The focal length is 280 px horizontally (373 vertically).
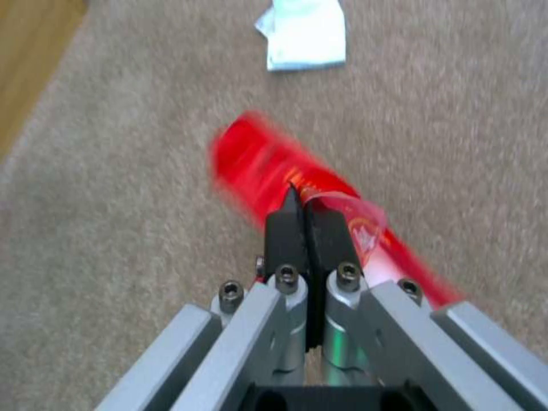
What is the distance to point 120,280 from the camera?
294 mm

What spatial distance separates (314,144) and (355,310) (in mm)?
207

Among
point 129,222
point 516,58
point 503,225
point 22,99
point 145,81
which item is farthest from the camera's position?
point 22,99

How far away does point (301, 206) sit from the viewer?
13.2 centimetres

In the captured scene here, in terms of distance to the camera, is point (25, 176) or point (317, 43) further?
point (25, 176)

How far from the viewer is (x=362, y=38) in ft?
1.010

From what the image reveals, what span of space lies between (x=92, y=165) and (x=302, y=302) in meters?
0.374

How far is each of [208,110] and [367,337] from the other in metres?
0.299

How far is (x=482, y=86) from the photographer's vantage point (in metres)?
0.255

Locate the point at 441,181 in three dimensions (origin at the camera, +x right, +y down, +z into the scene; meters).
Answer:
(0.144, -0.014, 0.238)

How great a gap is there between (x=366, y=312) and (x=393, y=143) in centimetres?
20.8

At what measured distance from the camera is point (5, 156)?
42.0cm

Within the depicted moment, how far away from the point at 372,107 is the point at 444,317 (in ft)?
0.762

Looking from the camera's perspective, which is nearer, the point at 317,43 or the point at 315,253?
the point at 315,253

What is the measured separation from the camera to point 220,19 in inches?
15.22

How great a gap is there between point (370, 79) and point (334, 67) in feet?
0.135

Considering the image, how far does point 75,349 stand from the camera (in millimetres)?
282

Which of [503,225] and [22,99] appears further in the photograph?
[22,99]

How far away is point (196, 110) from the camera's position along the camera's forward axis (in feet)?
1.122

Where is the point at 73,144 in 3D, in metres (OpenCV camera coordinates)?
(-0.285, -0.061, 0.387)

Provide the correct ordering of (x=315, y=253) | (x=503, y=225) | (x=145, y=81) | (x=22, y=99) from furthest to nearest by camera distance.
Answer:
(x=22, y=99)
(x=145, y=81)
(x=503, y=225)
(x=315, y=253)

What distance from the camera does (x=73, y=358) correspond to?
27.9 centimetres

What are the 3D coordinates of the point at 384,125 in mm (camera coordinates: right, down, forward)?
(106, -56, 268)
